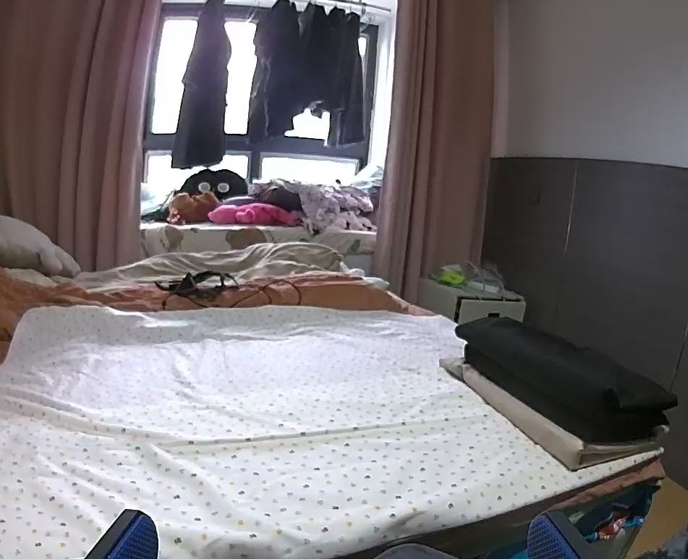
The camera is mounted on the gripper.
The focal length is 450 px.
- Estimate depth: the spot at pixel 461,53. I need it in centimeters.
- About 218.5 centimeters.
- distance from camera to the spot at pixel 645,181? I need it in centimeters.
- About 151.3 centimeters.
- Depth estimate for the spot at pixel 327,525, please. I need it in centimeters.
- About 43.1 centimeters.
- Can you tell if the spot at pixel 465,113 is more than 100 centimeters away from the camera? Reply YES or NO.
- YES.
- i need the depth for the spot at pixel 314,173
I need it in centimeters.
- About 311.3 centimeters.
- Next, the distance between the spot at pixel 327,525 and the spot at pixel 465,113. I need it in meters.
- About 2.302 meters.
